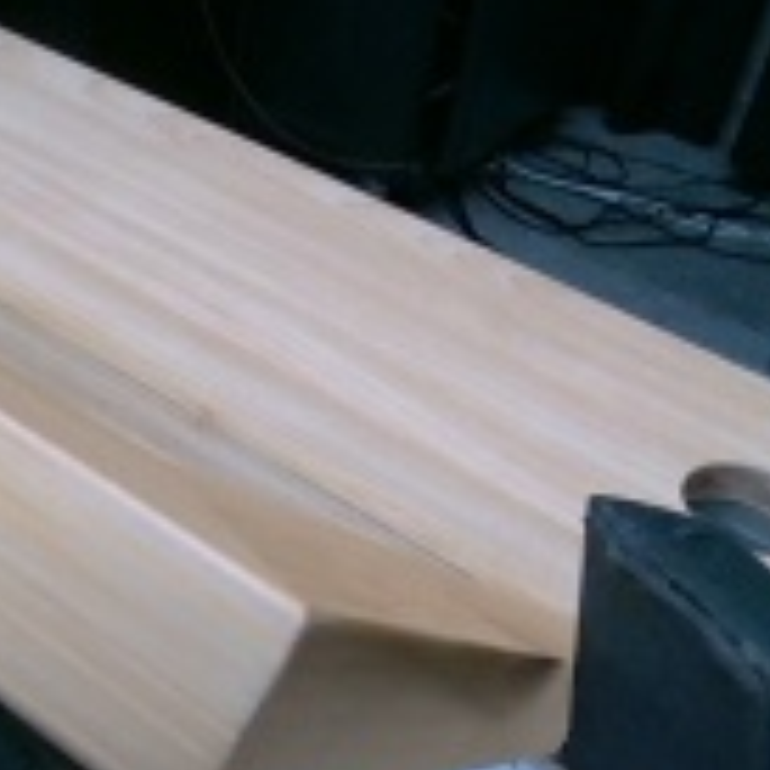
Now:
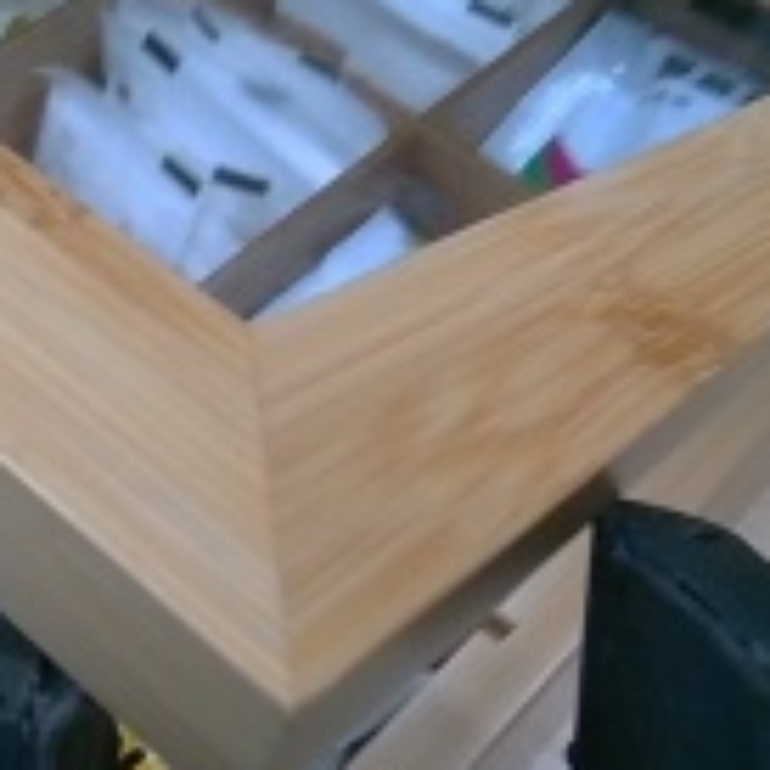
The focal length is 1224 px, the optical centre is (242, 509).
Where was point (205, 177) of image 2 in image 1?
out of view
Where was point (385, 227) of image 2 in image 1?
out of view
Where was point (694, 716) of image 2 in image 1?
on the gripper
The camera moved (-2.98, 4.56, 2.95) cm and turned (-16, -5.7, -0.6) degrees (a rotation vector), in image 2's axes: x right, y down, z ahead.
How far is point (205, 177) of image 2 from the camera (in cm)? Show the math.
In image 1: out of view, so can't triangulate
Depth ≈ 21.0 cm
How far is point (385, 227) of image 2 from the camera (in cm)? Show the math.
In image 1: out of view, so can't triangulate
Depth ≈ 21.4 cm
